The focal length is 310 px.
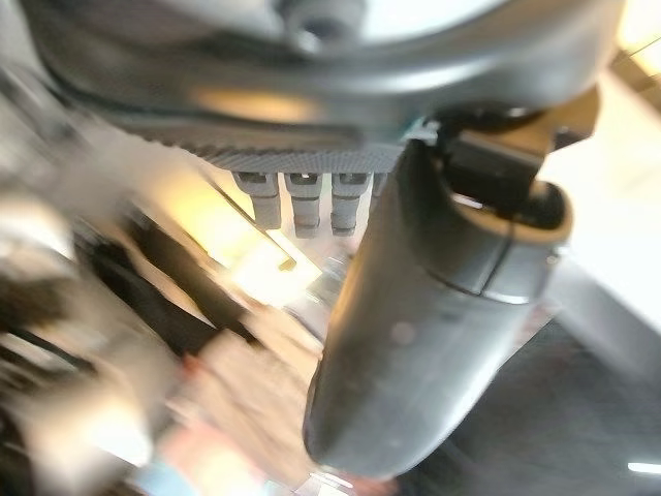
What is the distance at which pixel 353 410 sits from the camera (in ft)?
0.260

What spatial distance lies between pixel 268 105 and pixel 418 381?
0.061 meters

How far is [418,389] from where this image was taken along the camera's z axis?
6.9 cm

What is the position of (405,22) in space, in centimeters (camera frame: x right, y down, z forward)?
(0.8, -3.1, 4.0)

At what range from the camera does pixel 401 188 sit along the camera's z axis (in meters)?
0.056

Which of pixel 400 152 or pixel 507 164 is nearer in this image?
pixel 507 164

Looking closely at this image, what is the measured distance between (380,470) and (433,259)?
72mm

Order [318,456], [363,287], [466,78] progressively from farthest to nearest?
[318,456] > [363,287] > [466,78]

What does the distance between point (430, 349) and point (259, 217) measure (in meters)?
0.104

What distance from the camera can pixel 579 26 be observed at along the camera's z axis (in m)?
0.041

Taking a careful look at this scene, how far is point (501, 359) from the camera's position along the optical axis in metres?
0.066

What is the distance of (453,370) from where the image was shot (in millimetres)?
65

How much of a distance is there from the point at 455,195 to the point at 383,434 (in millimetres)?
63

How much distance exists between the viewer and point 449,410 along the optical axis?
0.073 metres

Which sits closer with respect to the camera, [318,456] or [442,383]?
[442,383]

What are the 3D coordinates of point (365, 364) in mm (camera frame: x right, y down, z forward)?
(4, 23, 71)

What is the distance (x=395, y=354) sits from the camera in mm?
66

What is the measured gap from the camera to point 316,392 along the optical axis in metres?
0.093

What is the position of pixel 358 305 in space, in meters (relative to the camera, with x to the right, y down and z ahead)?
(0.003, 0.009, 0.068)

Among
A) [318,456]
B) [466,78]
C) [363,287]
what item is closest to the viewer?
[466,78]

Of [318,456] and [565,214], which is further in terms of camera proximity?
[318,456]

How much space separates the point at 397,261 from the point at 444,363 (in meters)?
0.024

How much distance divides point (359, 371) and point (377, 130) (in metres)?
0.052
